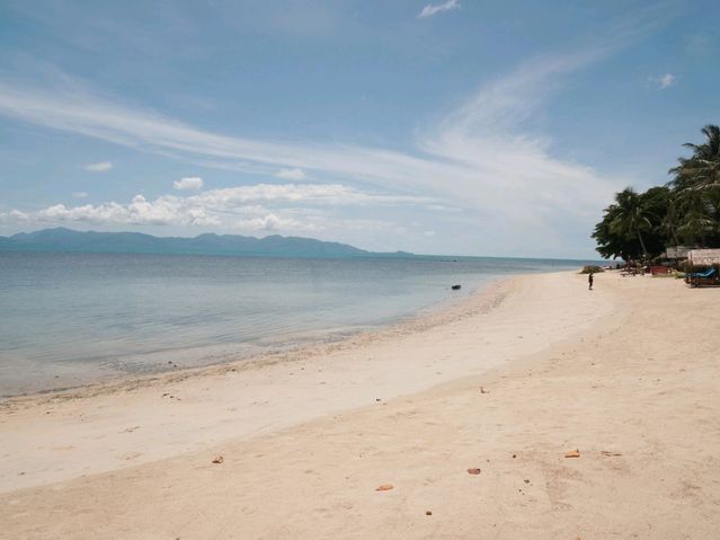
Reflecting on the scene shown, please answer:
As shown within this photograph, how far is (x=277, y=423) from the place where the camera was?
320 inches

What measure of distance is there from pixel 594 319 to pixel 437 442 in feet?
54.4

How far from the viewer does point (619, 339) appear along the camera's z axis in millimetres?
14504

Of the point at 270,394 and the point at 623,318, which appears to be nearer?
the point at 270,394

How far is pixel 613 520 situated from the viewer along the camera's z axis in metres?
4.18

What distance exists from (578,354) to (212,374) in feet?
35.6

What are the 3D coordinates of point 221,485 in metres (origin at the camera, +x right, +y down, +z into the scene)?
(-1.69, 2.63, 5.43)

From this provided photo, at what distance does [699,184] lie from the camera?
154ft

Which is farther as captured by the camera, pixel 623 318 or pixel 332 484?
pixel 623 318

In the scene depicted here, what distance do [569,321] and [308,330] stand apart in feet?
41.5

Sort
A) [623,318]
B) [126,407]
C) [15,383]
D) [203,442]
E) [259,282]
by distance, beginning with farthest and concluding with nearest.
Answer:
[259,282] → [623,318] → [15,383] → [126,407] → [203,442]

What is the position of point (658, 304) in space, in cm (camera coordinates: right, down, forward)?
(1566, 185, 2331)

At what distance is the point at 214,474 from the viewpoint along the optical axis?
5.83m

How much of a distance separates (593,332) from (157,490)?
15822 millimetres

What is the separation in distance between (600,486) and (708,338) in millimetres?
11818

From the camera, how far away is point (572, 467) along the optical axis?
524 centimetres

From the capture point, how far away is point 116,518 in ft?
15.8

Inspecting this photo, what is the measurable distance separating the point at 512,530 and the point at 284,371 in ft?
33.1

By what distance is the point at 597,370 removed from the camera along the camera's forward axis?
1052 centimetres

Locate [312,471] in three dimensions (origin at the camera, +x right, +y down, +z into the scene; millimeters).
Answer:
(-599, 2554, 5624)

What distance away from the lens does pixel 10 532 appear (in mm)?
4671

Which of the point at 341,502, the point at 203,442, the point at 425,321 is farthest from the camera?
the point at 425,321

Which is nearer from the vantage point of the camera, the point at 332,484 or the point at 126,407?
the point at 332,484
